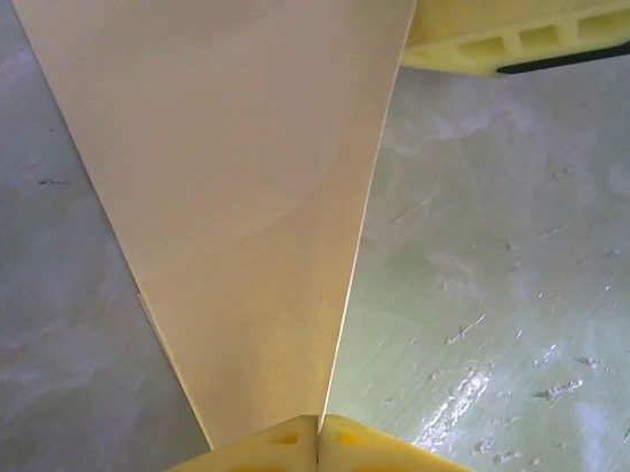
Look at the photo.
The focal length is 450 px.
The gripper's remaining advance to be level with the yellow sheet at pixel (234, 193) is 0.05 metres.
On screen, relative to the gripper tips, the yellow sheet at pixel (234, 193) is higher.
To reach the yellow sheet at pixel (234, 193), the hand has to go left.
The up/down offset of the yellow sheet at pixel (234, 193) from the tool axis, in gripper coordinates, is 0.03 metres up.
